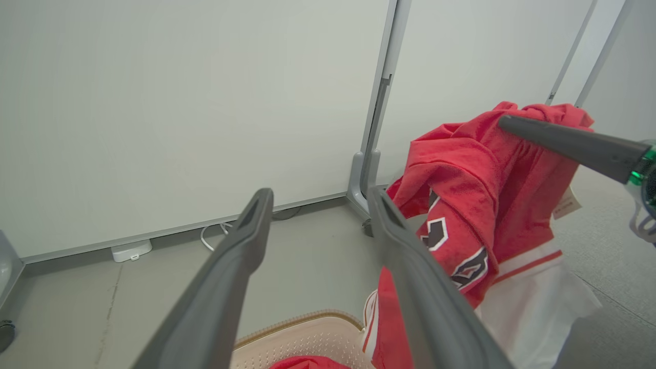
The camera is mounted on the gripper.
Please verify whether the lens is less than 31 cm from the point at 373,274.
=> no
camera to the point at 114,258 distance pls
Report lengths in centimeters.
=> 65.0 cm
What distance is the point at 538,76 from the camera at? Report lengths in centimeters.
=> 111.0 cm
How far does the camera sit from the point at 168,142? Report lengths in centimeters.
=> 58.2 cm
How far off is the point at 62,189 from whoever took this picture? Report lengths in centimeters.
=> 51.8 cm
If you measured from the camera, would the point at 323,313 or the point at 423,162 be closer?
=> the point at 423,162
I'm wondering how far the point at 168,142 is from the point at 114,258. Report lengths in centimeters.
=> 36.7 cm
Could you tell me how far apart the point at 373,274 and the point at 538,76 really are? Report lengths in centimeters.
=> 118.5 cm
